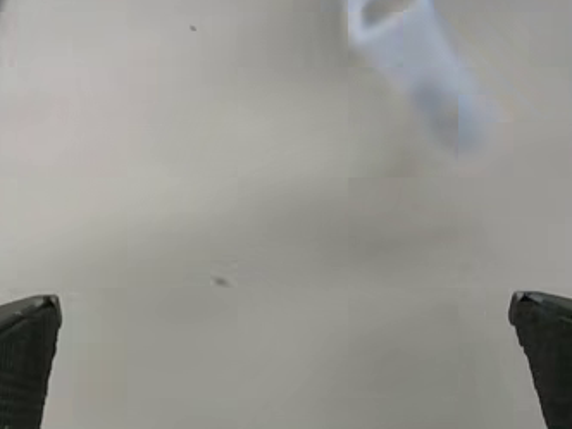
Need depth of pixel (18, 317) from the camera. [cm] approximately 8.2 cm
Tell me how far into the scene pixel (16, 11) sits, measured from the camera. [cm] approximately 23.5 cm
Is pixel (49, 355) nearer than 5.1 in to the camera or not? yes
